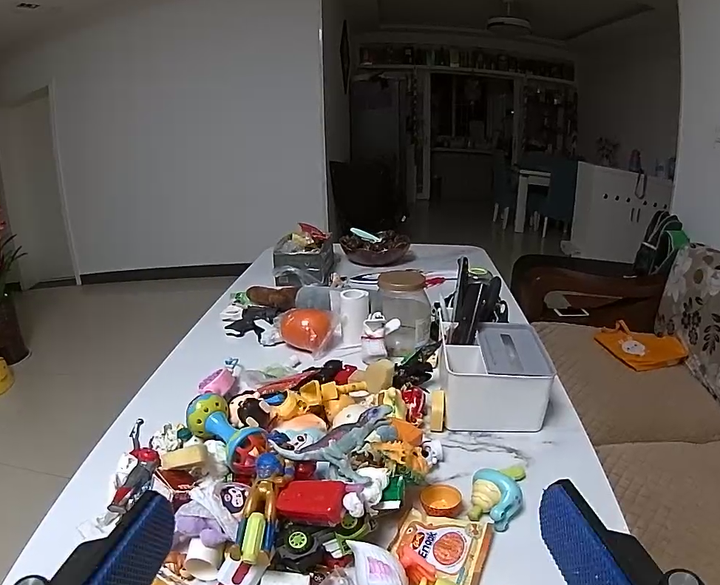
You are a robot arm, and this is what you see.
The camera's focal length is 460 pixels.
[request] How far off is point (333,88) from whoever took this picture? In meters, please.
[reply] 3.591 m.
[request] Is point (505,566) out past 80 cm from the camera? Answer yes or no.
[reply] No.
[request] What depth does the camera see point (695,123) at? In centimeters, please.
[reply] 171.9 cm.
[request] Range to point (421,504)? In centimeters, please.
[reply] 50.9 cm.
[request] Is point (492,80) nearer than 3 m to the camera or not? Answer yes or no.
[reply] No.
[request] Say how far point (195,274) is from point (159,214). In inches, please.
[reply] 23.8 in.
